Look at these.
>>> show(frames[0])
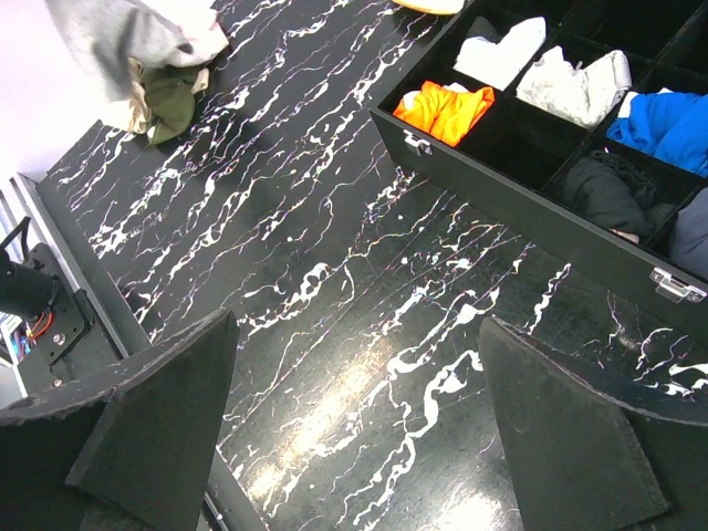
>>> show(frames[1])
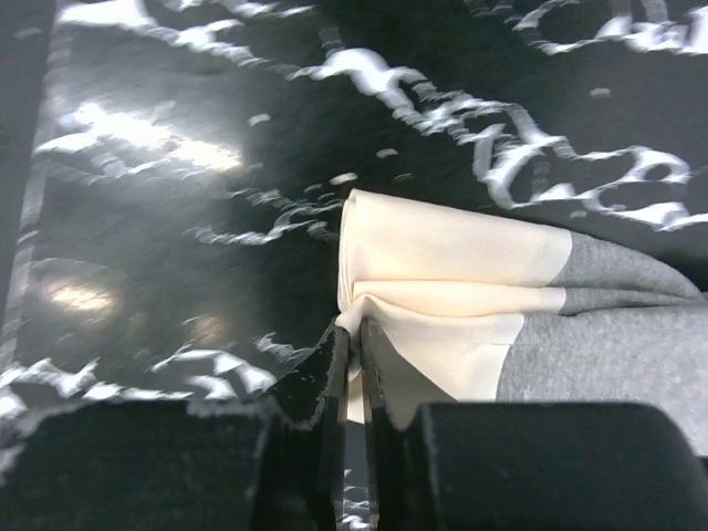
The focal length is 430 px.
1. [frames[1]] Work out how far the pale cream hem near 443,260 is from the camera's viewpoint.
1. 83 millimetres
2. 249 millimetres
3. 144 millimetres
3
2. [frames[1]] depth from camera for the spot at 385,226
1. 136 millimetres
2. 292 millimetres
1
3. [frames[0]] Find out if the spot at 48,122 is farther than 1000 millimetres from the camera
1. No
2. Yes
1
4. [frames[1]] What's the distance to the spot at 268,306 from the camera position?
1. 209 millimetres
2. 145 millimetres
2
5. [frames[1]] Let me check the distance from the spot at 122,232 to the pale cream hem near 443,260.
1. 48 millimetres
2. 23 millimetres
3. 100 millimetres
3
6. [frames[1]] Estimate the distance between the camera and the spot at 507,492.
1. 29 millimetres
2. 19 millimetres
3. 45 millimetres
1
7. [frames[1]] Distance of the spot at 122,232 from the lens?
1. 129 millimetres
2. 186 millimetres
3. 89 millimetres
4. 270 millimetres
1
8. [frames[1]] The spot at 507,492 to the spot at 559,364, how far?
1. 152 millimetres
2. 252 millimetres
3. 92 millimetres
1
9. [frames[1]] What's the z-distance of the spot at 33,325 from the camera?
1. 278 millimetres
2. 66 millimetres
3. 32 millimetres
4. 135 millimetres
4
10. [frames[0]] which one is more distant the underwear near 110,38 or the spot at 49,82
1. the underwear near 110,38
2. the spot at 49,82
2
